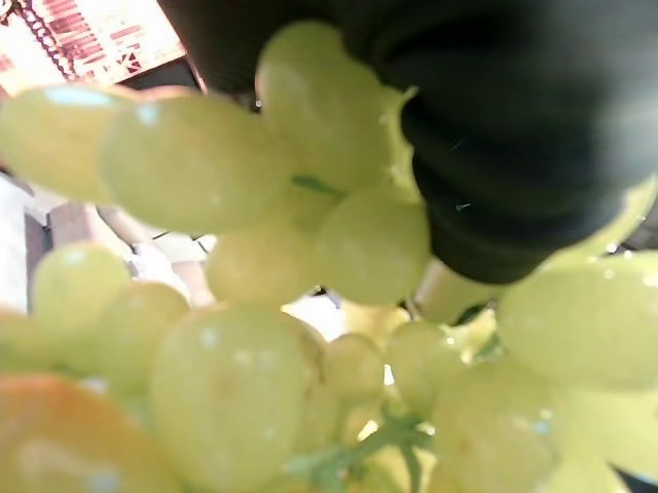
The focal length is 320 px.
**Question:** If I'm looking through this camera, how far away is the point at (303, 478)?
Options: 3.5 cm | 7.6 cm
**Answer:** 7.6 cm

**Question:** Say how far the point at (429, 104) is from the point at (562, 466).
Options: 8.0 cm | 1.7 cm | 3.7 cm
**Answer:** 8.0 cm

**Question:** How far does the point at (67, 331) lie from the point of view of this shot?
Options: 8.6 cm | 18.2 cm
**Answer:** 8.6 cm

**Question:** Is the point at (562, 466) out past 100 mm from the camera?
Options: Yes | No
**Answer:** No

